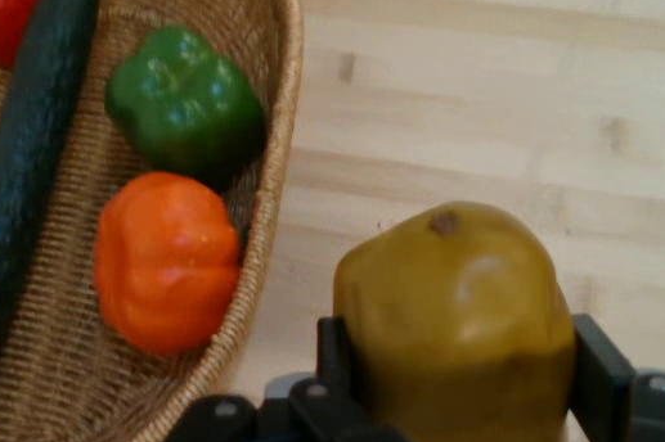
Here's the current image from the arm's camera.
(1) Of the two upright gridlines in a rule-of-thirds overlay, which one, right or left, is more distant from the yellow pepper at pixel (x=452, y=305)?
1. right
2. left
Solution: 2
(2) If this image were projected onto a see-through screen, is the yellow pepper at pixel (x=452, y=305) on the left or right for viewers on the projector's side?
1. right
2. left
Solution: 1
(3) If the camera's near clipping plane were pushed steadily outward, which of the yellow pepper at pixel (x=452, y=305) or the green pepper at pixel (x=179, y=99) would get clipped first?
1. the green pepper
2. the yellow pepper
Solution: 2
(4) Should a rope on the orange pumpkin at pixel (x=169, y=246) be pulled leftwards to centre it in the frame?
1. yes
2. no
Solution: 2
